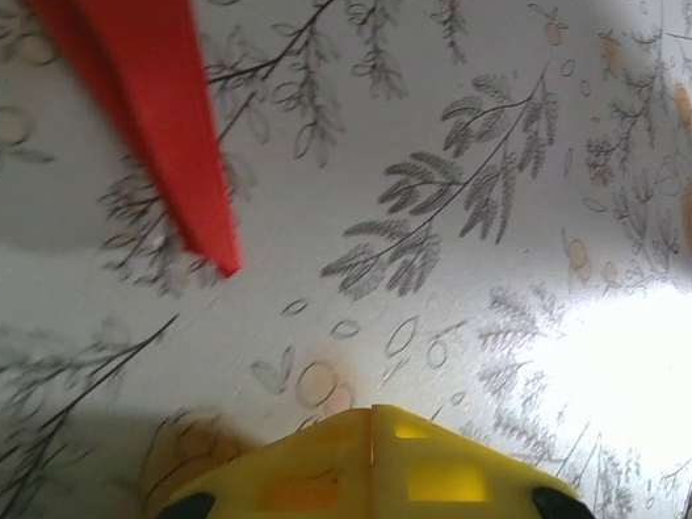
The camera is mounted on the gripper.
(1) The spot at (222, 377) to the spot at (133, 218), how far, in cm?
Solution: Straight line: 3.0 centimeters.
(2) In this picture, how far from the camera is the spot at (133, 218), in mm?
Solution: 81 millimeters or so.
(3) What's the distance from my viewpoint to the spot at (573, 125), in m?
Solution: 0.165 meters, roughly.
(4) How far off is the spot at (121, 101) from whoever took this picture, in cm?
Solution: Its depth is about 8.2 centimeters.
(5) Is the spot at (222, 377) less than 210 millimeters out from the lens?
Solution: Yep
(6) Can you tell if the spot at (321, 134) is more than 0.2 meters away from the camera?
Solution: Nope
